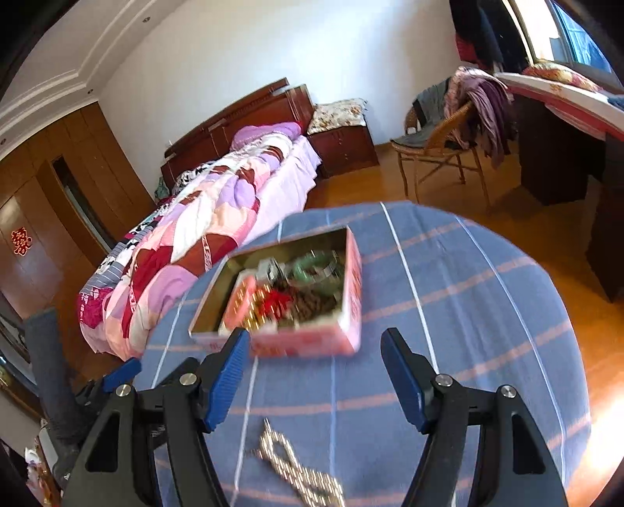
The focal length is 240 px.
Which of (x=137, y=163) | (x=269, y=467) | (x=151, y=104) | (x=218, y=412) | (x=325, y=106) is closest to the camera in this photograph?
(x=218, y=412)

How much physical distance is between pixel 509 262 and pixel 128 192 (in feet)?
12.56

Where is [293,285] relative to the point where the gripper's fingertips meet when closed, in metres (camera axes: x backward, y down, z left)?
(-0.145, -0.016, 0.025)

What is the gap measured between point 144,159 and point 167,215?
247.7cm

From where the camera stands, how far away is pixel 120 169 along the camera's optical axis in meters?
2.37

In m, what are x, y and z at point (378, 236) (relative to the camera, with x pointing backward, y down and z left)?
(-0.314, -0.042, -0.087)

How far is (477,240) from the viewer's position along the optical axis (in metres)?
0.23

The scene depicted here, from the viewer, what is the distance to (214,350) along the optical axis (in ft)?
0.84

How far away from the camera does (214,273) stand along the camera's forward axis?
410mm

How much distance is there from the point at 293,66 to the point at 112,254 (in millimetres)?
2279

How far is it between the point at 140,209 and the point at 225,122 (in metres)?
1.88

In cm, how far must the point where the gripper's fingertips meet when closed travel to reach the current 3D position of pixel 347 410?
9.9

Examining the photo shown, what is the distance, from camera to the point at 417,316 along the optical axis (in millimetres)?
212

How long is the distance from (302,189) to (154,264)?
104.5 centimetres

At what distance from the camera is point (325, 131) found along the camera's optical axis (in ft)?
5.86

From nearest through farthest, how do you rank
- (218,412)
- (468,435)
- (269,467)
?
1. (218,412)
2. (468,435)
3. (269,467)

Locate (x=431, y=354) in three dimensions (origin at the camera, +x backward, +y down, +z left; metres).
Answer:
(-0.180, 0.074, -0.101)

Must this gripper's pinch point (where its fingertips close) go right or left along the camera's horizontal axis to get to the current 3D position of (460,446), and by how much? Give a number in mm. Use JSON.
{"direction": "right", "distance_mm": 38}

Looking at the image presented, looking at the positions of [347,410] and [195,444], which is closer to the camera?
[195,444]

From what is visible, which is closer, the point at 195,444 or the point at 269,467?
the point at 195,444

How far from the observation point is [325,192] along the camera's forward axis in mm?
1894

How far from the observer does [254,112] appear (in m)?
1.88

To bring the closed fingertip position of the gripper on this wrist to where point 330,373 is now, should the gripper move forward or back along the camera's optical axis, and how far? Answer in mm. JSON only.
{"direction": "forward", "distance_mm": 79}

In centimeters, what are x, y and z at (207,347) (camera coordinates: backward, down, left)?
(-25.6, 9.5, 12.8)

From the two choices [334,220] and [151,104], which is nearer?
[334,220]

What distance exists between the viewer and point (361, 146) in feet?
6.02

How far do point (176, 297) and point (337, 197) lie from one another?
57.06 inches
